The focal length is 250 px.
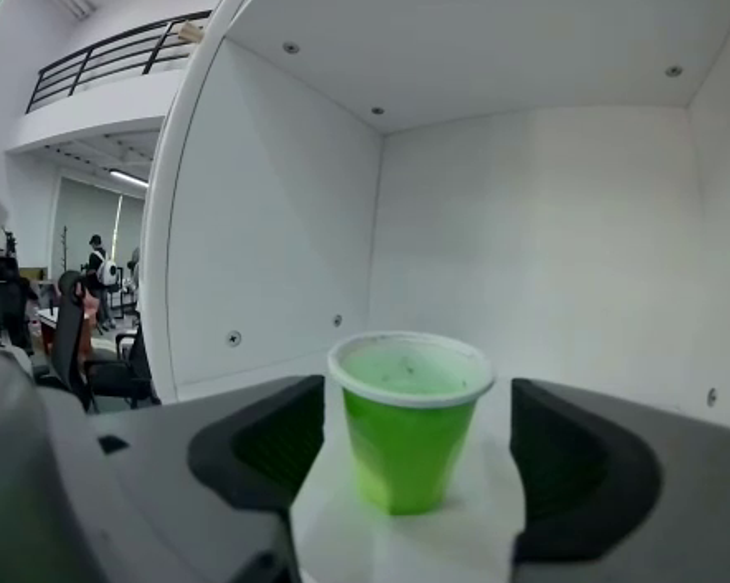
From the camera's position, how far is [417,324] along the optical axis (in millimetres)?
315

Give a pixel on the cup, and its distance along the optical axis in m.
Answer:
(408, 431), 0.076 m

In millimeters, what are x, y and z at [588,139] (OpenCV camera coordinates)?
(218, -147, 155)

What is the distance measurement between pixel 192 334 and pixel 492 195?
321 mm

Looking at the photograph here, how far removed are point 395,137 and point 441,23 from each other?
19.6cm

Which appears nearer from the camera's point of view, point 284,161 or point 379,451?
point 379,451

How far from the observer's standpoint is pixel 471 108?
21.6 cm

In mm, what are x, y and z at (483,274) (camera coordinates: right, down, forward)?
(128, -16, 252)

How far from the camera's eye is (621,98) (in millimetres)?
114

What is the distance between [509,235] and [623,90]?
7.59 inches

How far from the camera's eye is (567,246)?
0.621ft

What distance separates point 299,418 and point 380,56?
0.871ft

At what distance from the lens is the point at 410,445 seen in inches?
3.06

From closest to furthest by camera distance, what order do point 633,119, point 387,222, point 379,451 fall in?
point 379,451 < point 633,119 < point 387,222

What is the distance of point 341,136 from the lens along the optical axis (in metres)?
0.273

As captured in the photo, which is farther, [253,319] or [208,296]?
[253,319]

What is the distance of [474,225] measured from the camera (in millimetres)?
251

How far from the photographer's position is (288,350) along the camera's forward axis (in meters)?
0.277
